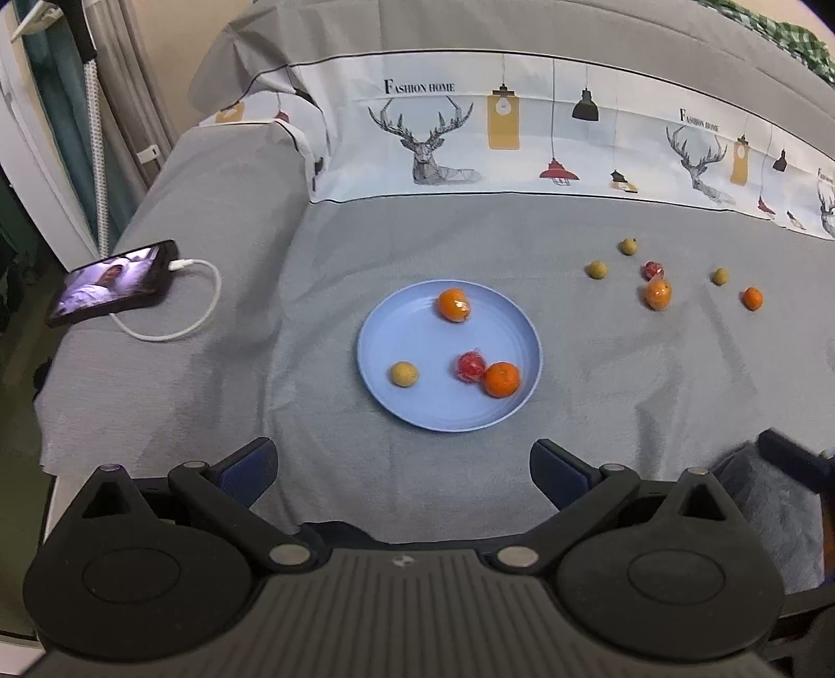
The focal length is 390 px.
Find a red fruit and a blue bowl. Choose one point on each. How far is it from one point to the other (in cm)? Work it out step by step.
Red fruit: pixel (470, 365), depth ~ 40.0 cm
Blue bowl: pixel (404, 328), depth ~ 45.6 cm
Difference in the image plane ~ 8.1 cm
Depth difference = 45.6 - 40.0 = 5.6 cm
Straight-line distance = sqrt(difference in the image plane**2 + depth difference**2) = sqrt(8.1**2 + 5.6**2) = 9.8 cm
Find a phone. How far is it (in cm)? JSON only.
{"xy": [134, 278], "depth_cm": 28.9}
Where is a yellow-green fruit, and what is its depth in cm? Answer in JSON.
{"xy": [404, 373], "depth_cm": 40.2}
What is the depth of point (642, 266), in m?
0.509
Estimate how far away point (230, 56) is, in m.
0.544
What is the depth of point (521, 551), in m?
0.061
